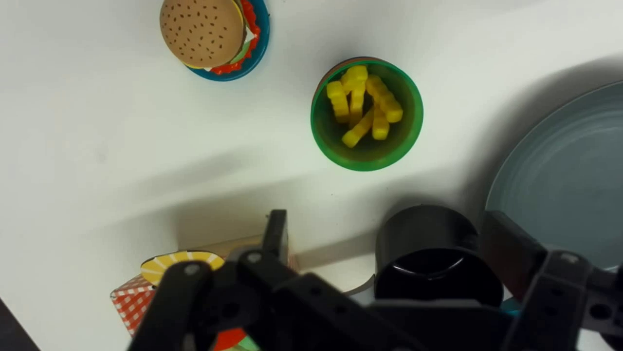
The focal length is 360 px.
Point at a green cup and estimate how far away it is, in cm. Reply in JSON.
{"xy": [375, 154], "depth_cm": 27.8}
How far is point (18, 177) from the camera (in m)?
0.426
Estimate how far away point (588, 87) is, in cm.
34.1
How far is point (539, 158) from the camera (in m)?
0.360
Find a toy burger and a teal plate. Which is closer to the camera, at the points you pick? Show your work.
Toy burger: pixel (215, 29), depth ≈ 28.2 cm
Teal plate: pixel (557, 188), depth ≈ 37.5 cm
Depths: 28.2 < 37.5
Answer: toy burger
